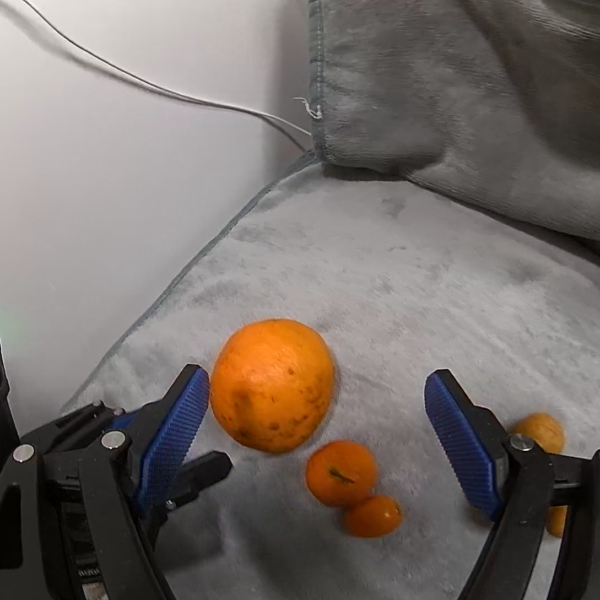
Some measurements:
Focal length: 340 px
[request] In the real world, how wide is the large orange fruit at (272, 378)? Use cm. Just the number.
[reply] 6.2
